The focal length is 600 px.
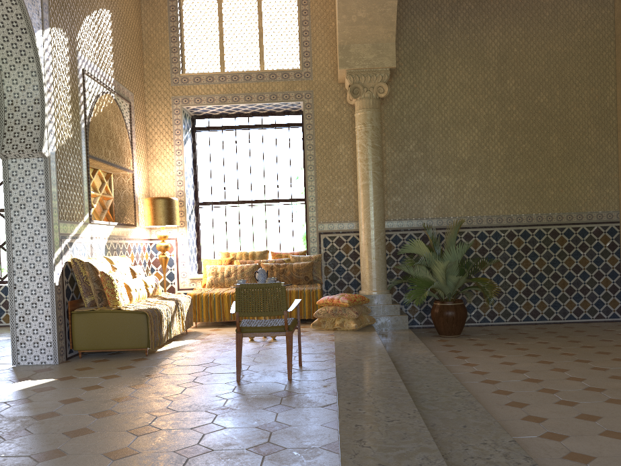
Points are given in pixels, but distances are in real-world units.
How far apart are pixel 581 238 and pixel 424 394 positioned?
8.35 meters

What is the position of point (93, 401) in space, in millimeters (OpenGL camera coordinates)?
(-2426, -1882, -6602)

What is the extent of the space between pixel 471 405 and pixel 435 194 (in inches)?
310

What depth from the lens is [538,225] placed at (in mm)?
13659

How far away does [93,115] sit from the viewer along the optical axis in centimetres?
1087

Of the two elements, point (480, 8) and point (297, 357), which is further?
point (480, 8)

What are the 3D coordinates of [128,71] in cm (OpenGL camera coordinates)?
(-389, 343, -1294)

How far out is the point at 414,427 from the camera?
5240mm

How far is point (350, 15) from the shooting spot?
1238 centimetres

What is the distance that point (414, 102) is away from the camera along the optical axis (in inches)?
544

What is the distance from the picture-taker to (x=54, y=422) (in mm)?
5824

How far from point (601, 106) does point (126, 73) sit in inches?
417

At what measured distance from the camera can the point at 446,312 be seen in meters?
12.1

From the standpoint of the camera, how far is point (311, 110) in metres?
13.9

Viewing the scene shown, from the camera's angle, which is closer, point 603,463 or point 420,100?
point 603,463

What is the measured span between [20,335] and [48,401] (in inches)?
106

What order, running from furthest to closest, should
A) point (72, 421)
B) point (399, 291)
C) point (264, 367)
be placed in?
point (399, 291)
point (264, 367)
point (72, 421)

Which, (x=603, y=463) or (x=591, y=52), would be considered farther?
(x=591, y=52)

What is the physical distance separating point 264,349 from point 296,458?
501 centimetres

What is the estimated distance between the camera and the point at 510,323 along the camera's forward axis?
13.6 m

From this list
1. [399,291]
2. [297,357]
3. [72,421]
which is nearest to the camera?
[72,421]

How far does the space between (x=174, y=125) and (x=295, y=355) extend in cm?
726

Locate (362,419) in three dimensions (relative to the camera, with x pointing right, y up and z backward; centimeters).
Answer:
(49, -175, -551)
